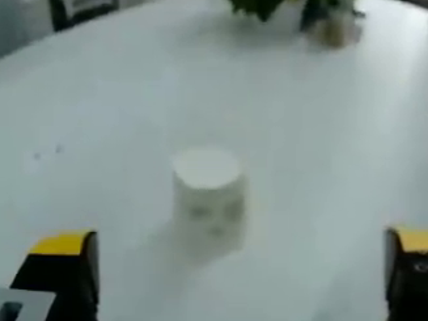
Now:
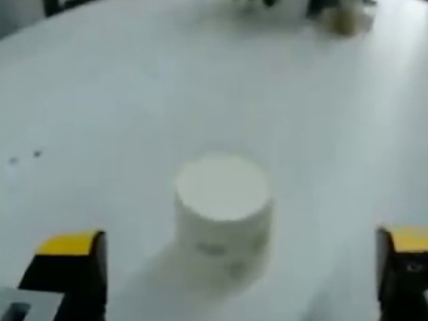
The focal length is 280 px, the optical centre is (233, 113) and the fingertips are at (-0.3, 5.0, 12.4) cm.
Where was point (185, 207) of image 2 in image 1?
[179, 182]
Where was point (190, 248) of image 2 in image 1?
[186, 223]
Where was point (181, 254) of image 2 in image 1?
[177, 233]
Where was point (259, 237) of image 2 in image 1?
[239, 210]
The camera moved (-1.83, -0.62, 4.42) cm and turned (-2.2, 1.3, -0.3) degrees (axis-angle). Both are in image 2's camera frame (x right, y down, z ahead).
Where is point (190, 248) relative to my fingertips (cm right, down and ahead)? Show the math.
In image 1: (186, 223)
Lens distortion: too large to triangulate
Depth ~ 14.2 cm
Right of the camera ~ -2.4 cm
Down from the camera ~ 7.5 cm
Offset = (right, down, depth) - fingertips = (-2.4, 7.5, 14.2) - (-0.3, 5.0, 12.4) = (-2.1, 2.5, 1.8) cm
Is that point where the fingertips would close? no
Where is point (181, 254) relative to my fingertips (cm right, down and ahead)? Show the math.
In image 1: (177, 233)
Lens distortion: too large to triangulate
Depth ~ 18.6 cm
Right of the camera ~ -3.9 cm
Down from the camera ~ 10.4 cm
Offset = (right, down, depth) - fingertips = (-3.9, 10.4, 18.6) - (-0.3, 5.0, 12.4) = (-3.6, 5.4, 6.2) cm
Is that point where the fingertips would close? no
